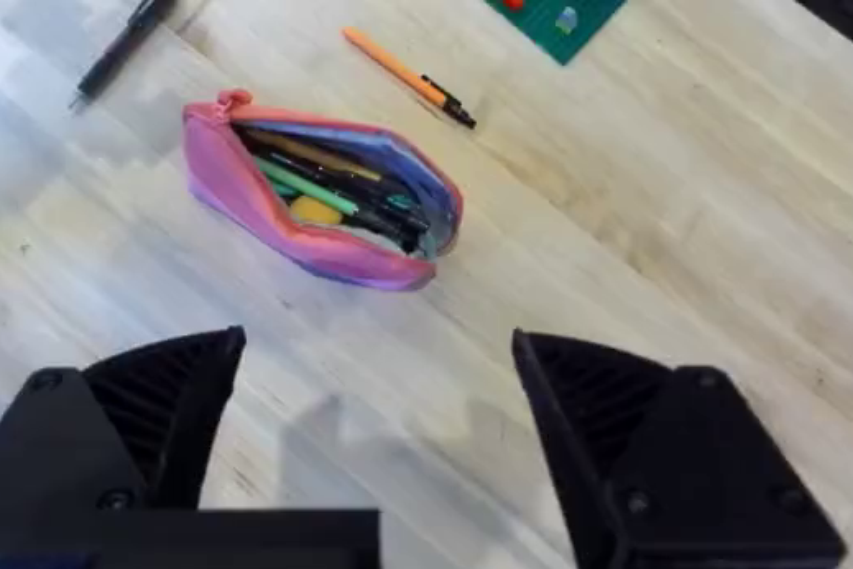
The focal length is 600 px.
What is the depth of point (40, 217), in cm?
49.3
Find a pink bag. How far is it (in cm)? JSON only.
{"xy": [337, 254], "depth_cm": 42.5}
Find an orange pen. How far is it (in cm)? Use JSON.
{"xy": [421, 83], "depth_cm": 52.4}
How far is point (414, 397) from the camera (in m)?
0.49
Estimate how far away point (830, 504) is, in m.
0.49
